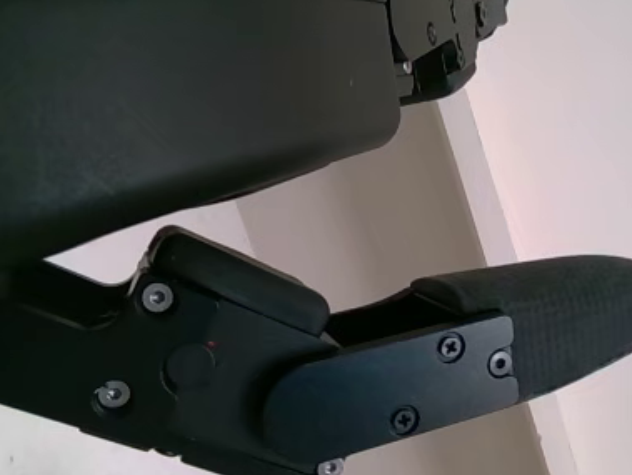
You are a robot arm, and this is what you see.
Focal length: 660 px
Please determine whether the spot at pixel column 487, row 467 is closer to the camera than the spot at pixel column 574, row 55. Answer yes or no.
No.
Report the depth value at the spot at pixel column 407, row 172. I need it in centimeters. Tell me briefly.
It's roughly 55.1 cm from the lens.
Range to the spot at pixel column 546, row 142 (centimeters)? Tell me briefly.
About 54.4 cm.
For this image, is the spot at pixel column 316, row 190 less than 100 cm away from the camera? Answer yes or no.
Yes.
